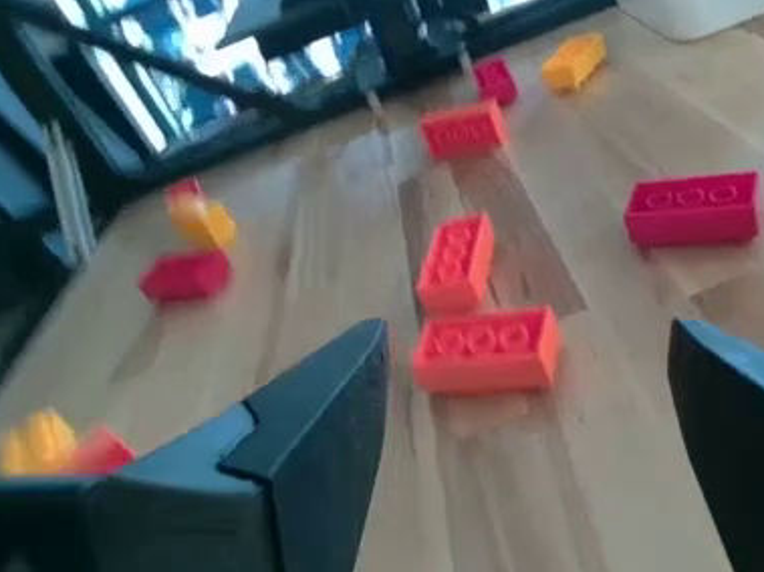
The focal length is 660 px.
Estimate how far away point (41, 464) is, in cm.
33.8
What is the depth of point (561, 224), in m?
0.400
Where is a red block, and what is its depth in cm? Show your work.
Position in the image: (696, 210)
Edges: (625, 217), (757, 205)
Size in pixels = √((757 − 625)² + (217 − 205)²) = 133 px
Actual size ≈ 6.4 cm
Distance from the camera = focal length × actual size / size in pixels = 660 × 6.4 / 133 = 31.8 cm
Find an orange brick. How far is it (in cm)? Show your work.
Position in the image: (486, 353)
Edges: (414, 360), (559, 346)
Size in pixels = √((559 − 414)² + (360 − 346)²) = 146 px
Actual size ≈ 6.9 cm
Distance from the camera = focal length × actual size / size in pixels = 660 × 6.9 / 146 = 31.2 cm
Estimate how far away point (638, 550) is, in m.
0.221
